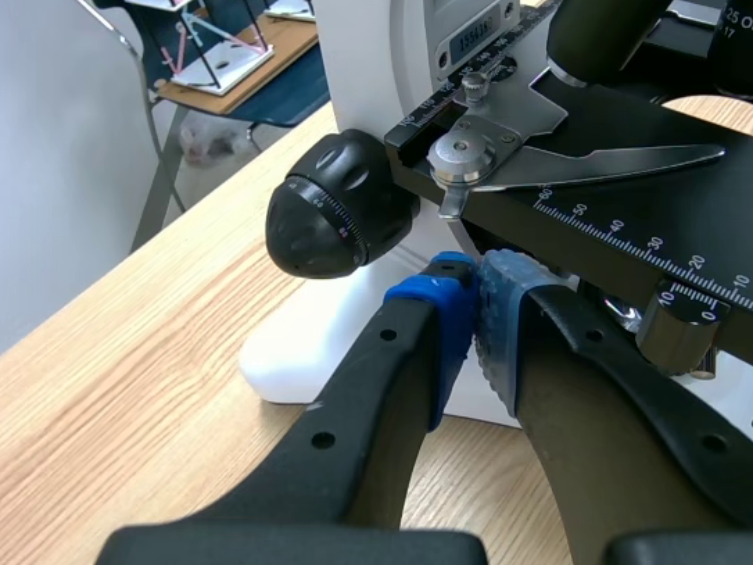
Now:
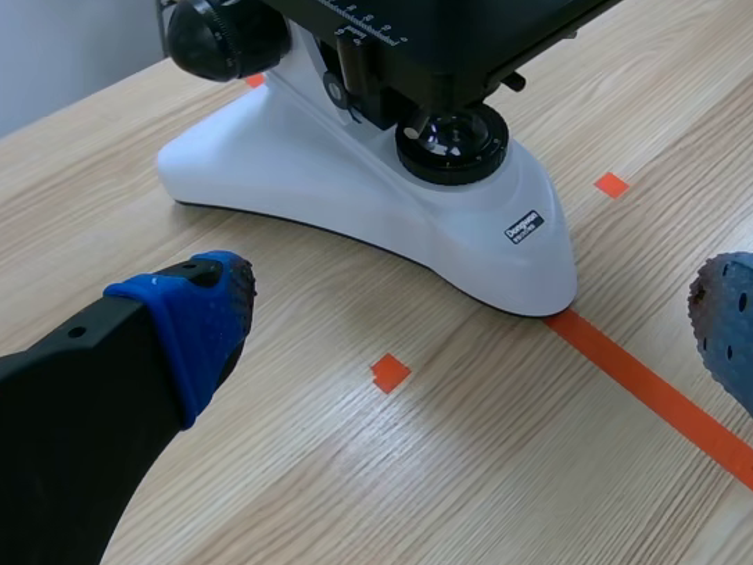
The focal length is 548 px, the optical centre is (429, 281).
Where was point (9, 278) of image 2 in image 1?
[73, 541]
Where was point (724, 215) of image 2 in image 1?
out of view
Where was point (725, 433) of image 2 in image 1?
out of view
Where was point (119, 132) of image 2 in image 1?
[170, 306]
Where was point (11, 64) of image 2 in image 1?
[2, 189]
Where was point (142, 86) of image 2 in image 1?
[183, 240]
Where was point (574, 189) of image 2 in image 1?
hidden
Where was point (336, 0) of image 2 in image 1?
[621, 231]
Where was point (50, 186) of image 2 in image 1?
[101, 394]
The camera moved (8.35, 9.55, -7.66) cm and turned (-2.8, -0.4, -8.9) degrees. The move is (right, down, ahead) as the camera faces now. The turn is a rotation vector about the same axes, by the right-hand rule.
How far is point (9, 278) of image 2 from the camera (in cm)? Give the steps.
Match in image 1: (73, 541)
Lens distortion: small
Without the rotation = (73, 541) rotated by (2.8, 0.4, 8.9) degrees = (52, 452)
Parallax in y = 452 - 278 = 174 px
Pixels from centre = 452 - 281 = 171 px
Depth = (focal length * move down - pixels from centre * move ahead) / parallax = (548 * 9.55 - 171 * (-7.66)) / 174 = (5233.4 - (-1309.86)) / 174 = 6543.26 / 174 = 37.6 cm
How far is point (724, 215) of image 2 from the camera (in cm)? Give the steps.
Match in image 1: out of view, so can't triangulate
Depth by eye ≈ 37.9 cm
